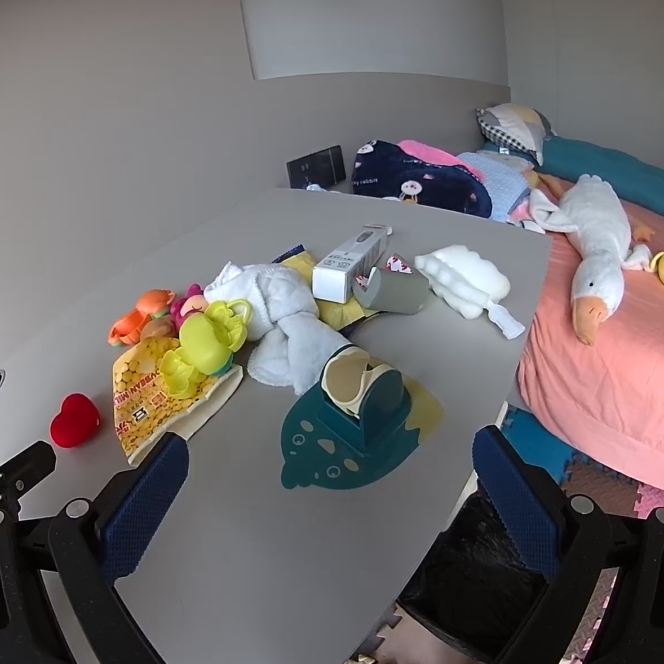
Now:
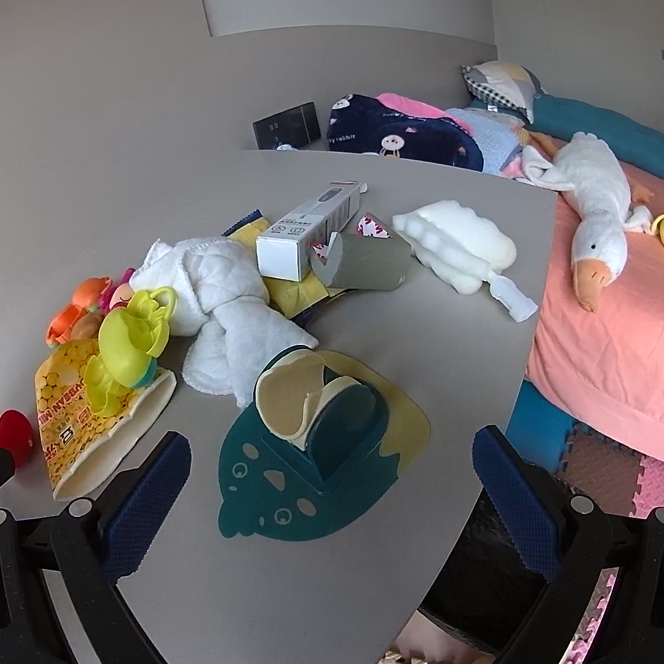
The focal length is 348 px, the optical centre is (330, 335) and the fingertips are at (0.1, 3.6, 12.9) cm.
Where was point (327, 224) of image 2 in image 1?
[364, 260]
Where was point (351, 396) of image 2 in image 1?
[389, 378]
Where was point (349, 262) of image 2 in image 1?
[384, 290]
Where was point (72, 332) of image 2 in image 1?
[143, 332]
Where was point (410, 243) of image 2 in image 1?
[428, 279]
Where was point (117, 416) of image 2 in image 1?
[193, 398]
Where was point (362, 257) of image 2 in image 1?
[394, 287]
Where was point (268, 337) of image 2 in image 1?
[322, 343]
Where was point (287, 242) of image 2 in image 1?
[337, 273]
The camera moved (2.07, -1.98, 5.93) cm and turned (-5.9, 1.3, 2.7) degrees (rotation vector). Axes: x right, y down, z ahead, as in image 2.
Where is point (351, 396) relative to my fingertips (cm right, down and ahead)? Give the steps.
Same point in image 1: (389, 378)
Lens distortion: small
Without the rotation = (389, 378) rotated by (5.9, -1.3, -2.7) degrees = (382, 339)
Shift in y = 339 - 396 = -57 px
Pixels from centre = 339 - 335 = 4 px
Depth = (focal length * move down - pixels from centre * move ahead) / shift = (348 * (-1.98) - 4 * 5.93) / (-57) = (-689.04 - 23.72) / (-57) = -712.76 / (-57) = 12.5 cm
Right of the camera = (x - centre x) * depth / focal length = (351 - 330) * 12.5 / 348 = 0.8 cm
Down from the camera = (y - centre y) * depth / focal length = (396 - 335) * 12.5 / 348 = 2.2 cm
From the fingertips = (right, down, depth) - fingertips = (0.8, 2.2, 12.5) - (0.1, 3.6, 12.9) = (0.7, -1.4, -0.4) cm
If I closed now, would that point be between the fingertips? maybe
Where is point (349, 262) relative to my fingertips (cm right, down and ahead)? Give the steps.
Same point in image 1: (384, 290)
Lens distortion: small
Without the rotation = (384, 290) rotated by (5.9, -1.3, -2.7) degrees = (374, 251)
Shift in x = 374 - 349 = 25 px
Pixels from centre = 374 - 330 = 44 px
Depth = (focal length * move right - pixels from centre * move ahead) / shift = (348 * 2.07 - 44 * 5.93) / 25 = (720.36 - 260.92) / 25 = 459.44 / 25 = 18.4 cm
Right of the camera = (x - centre x) * depth / focal length = (349 - 330) * 18.4 / 348 = 1.0 cm
Down from the camera = (y - centre y) * depth / focal length = (262 - 335) * 18.4 / 348 = -3.9 cm
From the fingertips = (right, down, depth) - fingertips = (1.0, -3.9, 18.4) - (0.1, 3.6, 12.9) = (0.9, -7.5, 5.5) cm
If I closed now, would that point be between the fingertips? no
